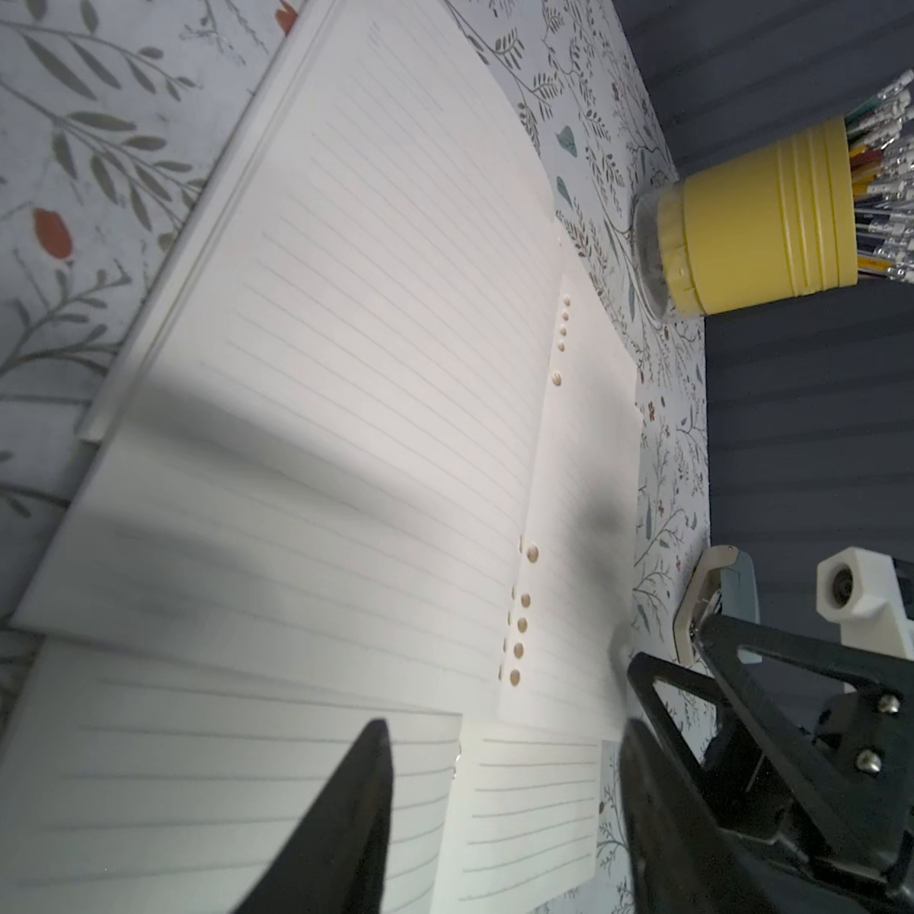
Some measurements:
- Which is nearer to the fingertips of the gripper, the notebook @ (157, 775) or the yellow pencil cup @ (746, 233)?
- Should be the notebook.
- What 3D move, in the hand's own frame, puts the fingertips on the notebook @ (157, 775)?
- Go 0.078 m to the left, 0.023 m down and 0.010 m forward.
